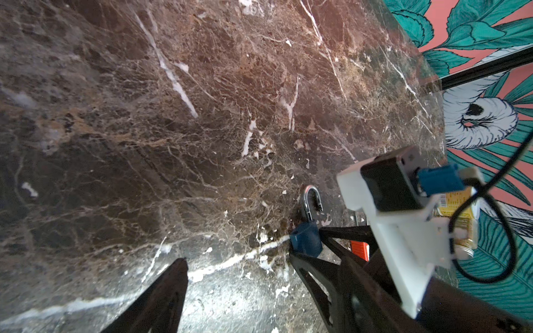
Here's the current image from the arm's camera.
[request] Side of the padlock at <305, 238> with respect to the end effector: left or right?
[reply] right
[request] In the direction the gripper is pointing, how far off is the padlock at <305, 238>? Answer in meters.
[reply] approximately 0.083 m
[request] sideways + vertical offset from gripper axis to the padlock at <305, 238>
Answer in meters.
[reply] right by 0.050 m; down by 0.072 m
